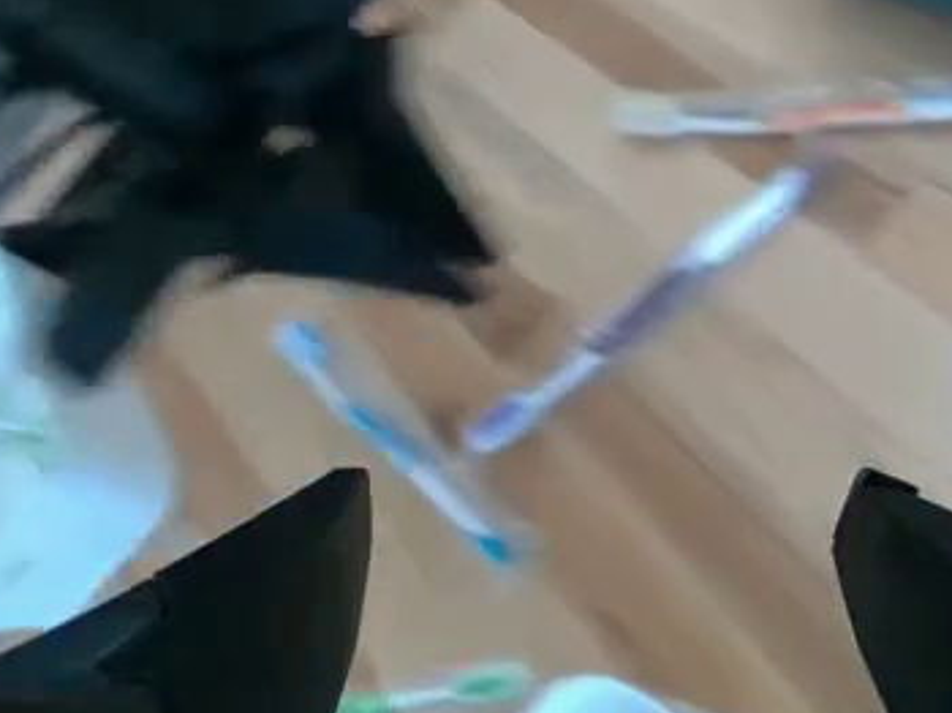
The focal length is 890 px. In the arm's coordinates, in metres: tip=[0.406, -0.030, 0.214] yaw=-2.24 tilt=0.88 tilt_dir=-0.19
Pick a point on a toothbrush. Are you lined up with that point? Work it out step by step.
Toothbrush: at (754, 219)
Where the gripper would land if it went straight down: (892, 642)
Offset right in the image ≈ -0.027 m
Offset up in the image ≈ 0.166 m
Image right, in the arm's axes = (cos(yaw), sin(yaw)) = (cos(-2.24), sin(-2.24)) = (-0.620, -0.784)
Image up, in the arm's axes = (-sin(yaw), cos(yaw)) = (0.784, -0.620)
Move = offset right × image right + offset up × image up = -0.027 × (-0.620, -0.784) + 0.166 × (0.784, -0.620) = (0.147, -0.082) m
Goal = tip + move = (0.406, -0.030) + (0.147, -0.082) = (0.553, -0.112) m
Length of the move = √(0.147² + (-0.082)²) = 0.168 m
Lined up (within 0.02 m)? 0.168 ≥ 0.02, so no
